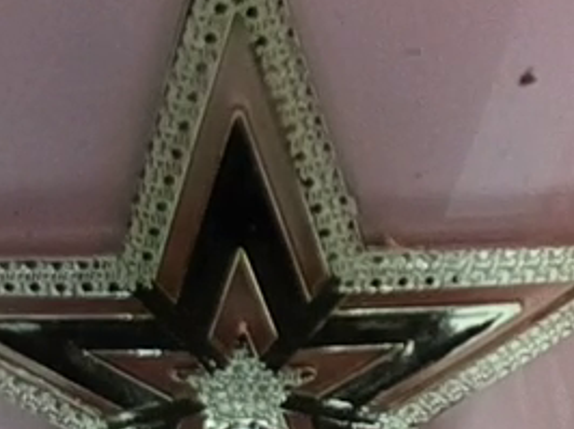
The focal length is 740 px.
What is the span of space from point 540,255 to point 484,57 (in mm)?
22

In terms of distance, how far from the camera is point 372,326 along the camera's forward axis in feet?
0.244

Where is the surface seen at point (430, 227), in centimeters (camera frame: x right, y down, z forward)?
(1.4, 0.1, 7.1)

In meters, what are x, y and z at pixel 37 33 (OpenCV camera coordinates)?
(-0.022, -0.016, 0.061)

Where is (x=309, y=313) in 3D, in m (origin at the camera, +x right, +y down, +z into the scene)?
(0.002, 0.010, 0.073)

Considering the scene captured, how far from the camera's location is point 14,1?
59mm

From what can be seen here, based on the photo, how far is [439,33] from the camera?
62 mm

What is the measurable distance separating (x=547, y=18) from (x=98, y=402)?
0.060 metres

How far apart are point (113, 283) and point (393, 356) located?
0.030m

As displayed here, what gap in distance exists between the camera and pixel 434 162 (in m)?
0.068

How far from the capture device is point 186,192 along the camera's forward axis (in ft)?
0.220

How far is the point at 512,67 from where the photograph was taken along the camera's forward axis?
0.064 metres

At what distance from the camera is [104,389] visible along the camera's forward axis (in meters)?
0.077

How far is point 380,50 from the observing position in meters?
0.063

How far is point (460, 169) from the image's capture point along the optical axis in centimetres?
6.8

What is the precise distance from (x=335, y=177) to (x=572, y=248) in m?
0.027

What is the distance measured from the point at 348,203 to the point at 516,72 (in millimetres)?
20

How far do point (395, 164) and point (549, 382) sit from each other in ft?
0.114
